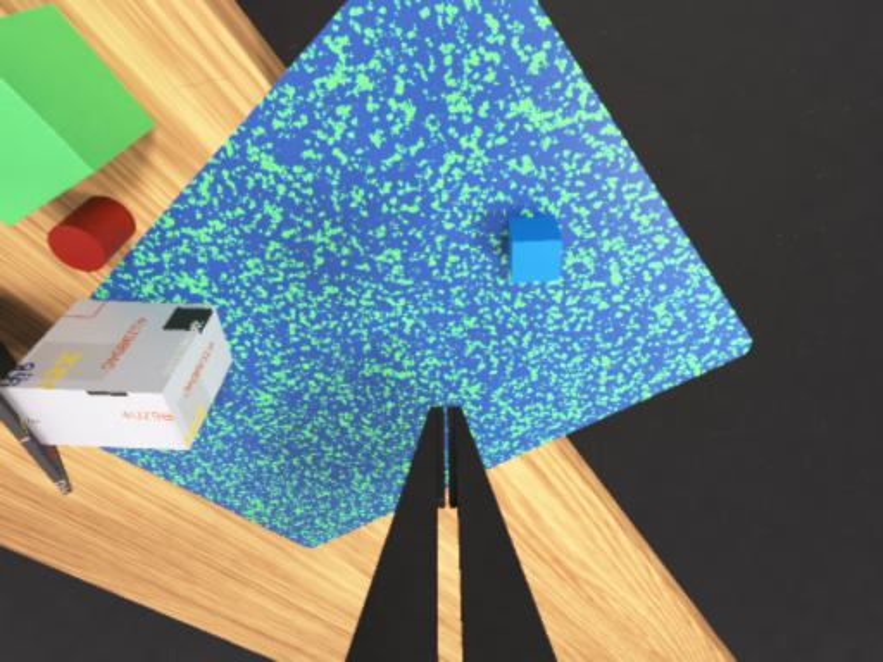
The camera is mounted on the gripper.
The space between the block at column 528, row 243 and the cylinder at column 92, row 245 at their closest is 18.8 cm.
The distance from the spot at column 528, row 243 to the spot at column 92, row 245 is 20.0 cm.
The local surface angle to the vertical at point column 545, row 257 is 90°.
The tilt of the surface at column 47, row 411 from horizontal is 0°.
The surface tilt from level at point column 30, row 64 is 90°.
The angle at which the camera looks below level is 49°.
